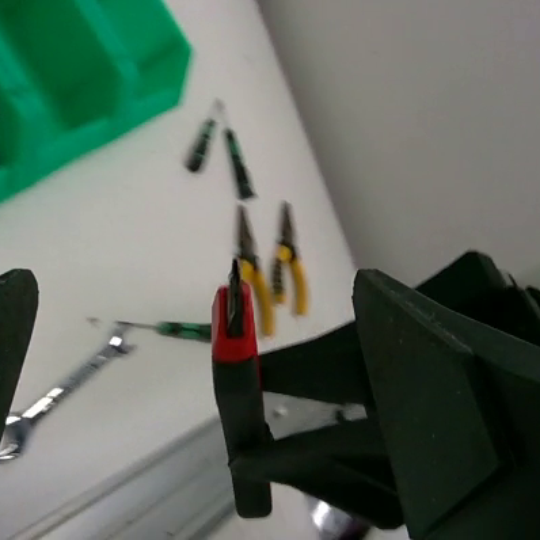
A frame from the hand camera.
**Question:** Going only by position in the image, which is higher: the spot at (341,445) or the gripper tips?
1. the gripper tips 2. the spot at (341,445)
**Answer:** 1

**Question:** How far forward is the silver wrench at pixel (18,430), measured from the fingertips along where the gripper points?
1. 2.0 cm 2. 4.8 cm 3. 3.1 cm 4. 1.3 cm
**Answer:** 3

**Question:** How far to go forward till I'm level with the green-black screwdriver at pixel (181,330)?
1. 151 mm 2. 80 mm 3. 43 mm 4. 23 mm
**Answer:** 1

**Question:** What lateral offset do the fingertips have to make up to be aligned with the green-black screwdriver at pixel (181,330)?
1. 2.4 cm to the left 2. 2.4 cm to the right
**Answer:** 1

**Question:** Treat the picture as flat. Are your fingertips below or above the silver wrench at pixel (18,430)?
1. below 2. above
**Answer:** 2

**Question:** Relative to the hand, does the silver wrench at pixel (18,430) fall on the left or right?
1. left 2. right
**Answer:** 1

